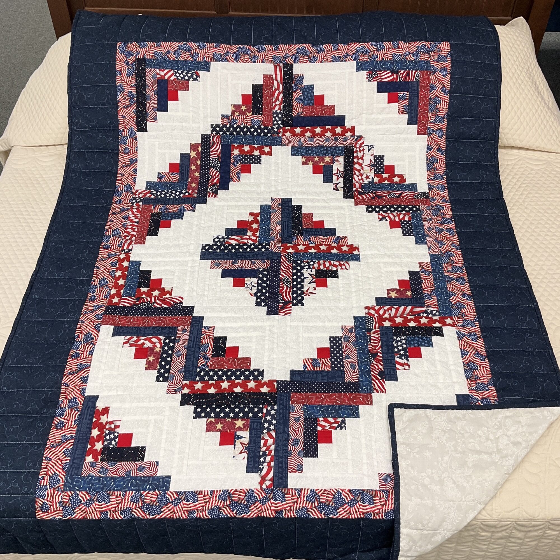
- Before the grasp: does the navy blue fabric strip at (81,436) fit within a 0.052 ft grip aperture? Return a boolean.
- false
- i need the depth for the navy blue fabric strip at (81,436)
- 6.2 ft
